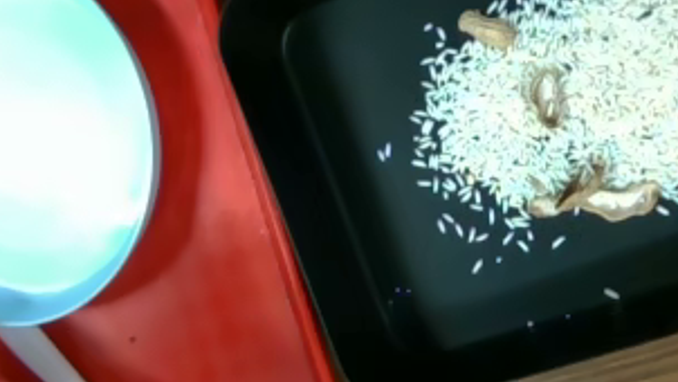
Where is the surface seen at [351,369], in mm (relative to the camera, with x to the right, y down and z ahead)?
(6, 75, 304)

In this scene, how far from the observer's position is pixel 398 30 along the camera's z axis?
317mm

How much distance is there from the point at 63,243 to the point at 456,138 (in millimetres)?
209

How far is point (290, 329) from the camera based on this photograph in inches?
13.92

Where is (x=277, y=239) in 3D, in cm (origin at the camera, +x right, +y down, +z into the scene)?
(-2.7, 2.3, 34.4)

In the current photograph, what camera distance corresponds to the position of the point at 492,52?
30.2cm

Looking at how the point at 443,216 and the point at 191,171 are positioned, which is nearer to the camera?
the point at 443,216

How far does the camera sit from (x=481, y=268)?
1.035 ft

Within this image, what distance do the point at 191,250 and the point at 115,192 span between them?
0.05 metres

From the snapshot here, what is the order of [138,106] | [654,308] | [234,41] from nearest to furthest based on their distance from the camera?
[654,308], [234,41], [138,106]

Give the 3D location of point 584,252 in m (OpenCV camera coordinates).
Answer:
(0.105, 0.026, 0.298)

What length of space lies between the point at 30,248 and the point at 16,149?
0.05 m

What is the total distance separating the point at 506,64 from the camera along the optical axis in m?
0.30

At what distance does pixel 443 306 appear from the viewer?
1.063 ft

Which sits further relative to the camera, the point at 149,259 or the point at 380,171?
the point at 149,259

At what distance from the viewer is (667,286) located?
0.940 feet

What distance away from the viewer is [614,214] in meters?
0.29

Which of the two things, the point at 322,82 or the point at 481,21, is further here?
the point at 322,82

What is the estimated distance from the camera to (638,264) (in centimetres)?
29.0

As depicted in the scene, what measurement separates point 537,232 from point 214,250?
0.512ft

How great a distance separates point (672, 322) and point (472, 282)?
3.45 inches

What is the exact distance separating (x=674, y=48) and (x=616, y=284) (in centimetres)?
9.9

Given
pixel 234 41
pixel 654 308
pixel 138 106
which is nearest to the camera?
pixel 654 308
